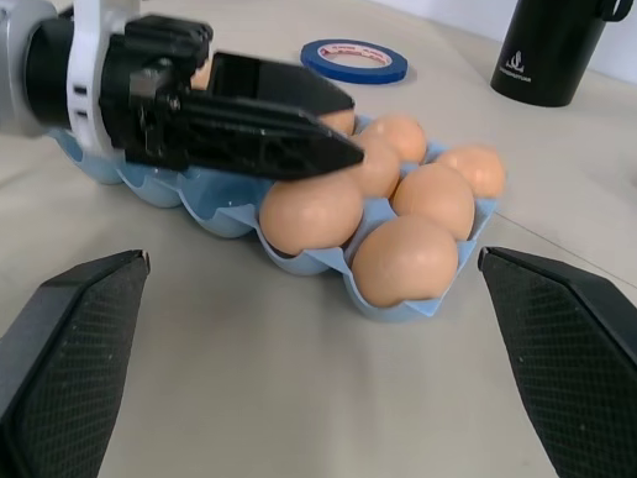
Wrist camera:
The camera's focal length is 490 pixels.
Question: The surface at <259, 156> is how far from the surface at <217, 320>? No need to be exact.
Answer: 3 inches

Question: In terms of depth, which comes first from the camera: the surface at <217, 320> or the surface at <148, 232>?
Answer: the surface at <217, 320>

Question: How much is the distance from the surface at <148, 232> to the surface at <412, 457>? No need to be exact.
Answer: 7 inches

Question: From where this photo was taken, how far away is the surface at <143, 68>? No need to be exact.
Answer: 7 inches

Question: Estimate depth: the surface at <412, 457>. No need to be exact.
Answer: 7 inches

